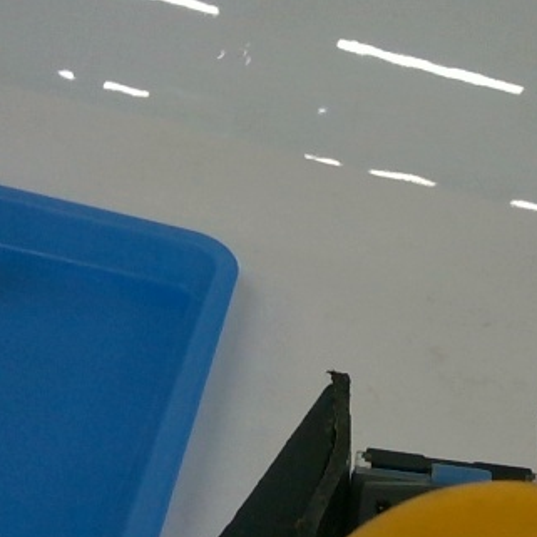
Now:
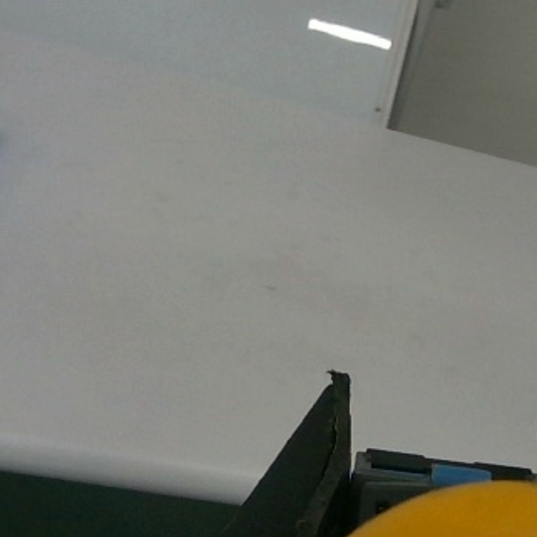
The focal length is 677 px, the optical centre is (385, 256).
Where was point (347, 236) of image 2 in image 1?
out of view
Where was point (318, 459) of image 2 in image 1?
on the gripper
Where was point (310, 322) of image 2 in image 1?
out of view
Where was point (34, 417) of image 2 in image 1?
out of view
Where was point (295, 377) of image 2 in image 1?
out of view
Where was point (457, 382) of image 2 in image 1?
out of view
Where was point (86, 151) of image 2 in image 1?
[336, 292]
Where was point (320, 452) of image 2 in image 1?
on the gripper
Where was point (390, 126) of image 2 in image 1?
out of view
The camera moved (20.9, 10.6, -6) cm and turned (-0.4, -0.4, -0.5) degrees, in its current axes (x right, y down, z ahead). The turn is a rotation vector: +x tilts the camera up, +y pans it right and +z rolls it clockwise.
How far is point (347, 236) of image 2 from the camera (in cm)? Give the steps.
Same point in image 1: out of view, so can't triangulate
Depth by eye: about 55.1 cm
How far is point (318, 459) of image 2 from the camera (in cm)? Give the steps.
Same point in image 1: it moves with the camera, so can't triangulate
Depth by eye: about 8.0 cm
